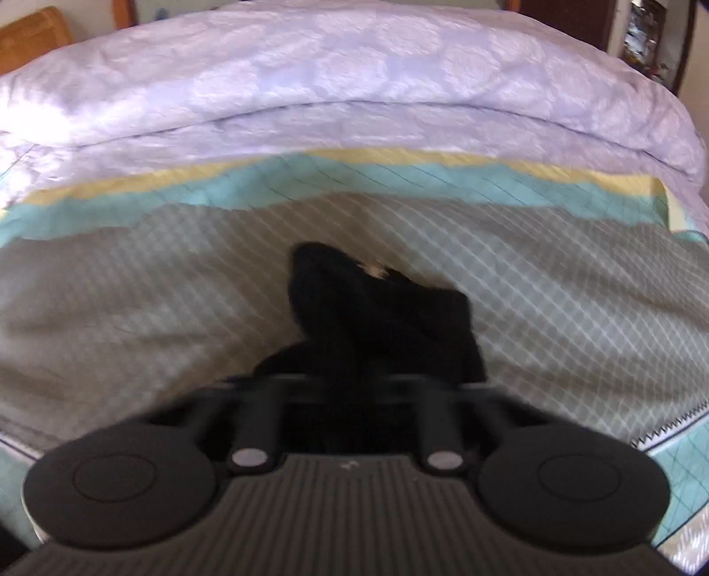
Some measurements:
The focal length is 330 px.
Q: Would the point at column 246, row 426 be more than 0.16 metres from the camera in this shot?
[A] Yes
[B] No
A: [B] No
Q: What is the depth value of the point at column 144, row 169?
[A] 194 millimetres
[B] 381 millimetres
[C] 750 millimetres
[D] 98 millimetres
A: [B] 381 millimetres
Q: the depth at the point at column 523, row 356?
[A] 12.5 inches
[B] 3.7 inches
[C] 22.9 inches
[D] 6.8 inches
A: [D] 6.8 inches
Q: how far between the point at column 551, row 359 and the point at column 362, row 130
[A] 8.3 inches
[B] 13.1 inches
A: [B] 13.1 inches
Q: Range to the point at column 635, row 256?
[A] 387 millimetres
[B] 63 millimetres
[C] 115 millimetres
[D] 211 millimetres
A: [D] 211 millimetres
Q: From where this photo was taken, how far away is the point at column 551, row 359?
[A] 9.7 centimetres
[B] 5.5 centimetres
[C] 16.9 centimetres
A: [C] 16.9 centimetres
